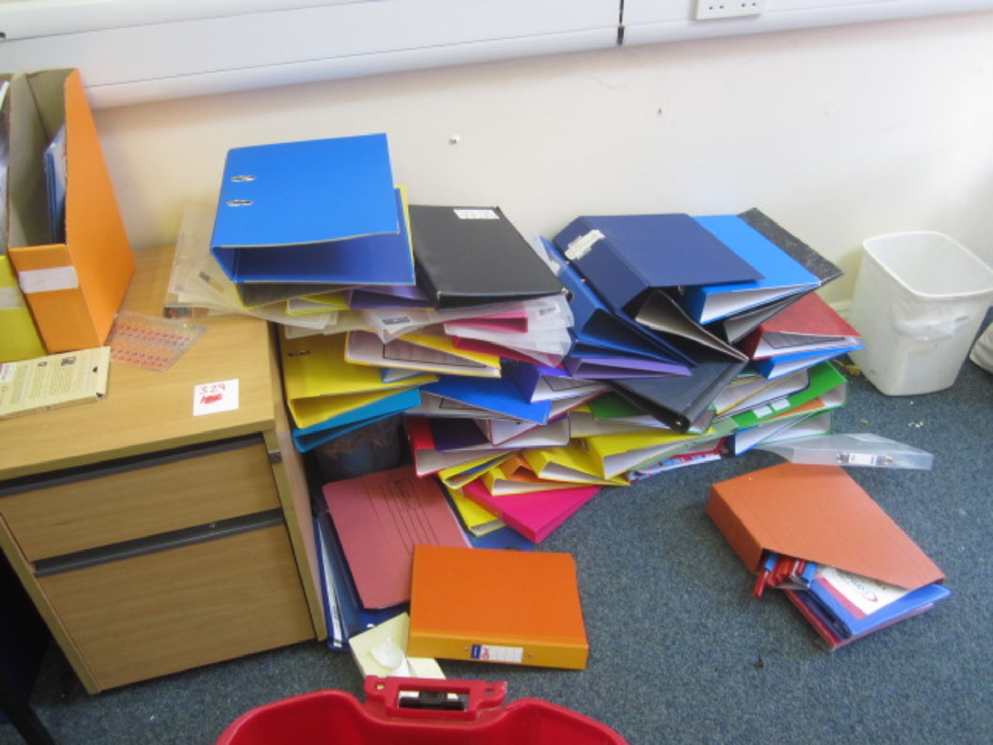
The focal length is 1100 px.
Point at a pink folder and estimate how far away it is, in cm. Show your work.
Position in the image: (388, 529)
Opposite edges: (371, 608), (403, 466)
Size in pixels = √((403 − 371)² + (608 − 466)²) = 146 px
Real size ≈ 26.3 cm
Distance = focal length × real size / size in pixels = 1100 × 26.3 / 146 = 198.2 cm
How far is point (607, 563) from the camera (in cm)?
197.6
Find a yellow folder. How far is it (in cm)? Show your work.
Position in the image: (331, 380)
Opposite edges: (283, 373), (432, 382)
Size in pixels = √((432 − 283)² + (382 − 373)²) = 149 px
Real size ≈ 24.4 cm
Distance = focal length × real size / size in pixels = 1100 × 24.4 / 149 = 180.1 cm
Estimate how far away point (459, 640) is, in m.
1.770
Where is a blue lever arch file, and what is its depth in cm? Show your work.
Position in the image: (302, 199)
Opposite edges: (214, 229), (391, 170)
Size in pixels = √((391 − 214)² + (229 − 170)²) = 187 px
Real size ≈ 28.6 cm
Distance = focal length × real size / size in pixels = 1100 × 28.6 / 187 = 168.2 cm
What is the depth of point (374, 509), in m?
2.005
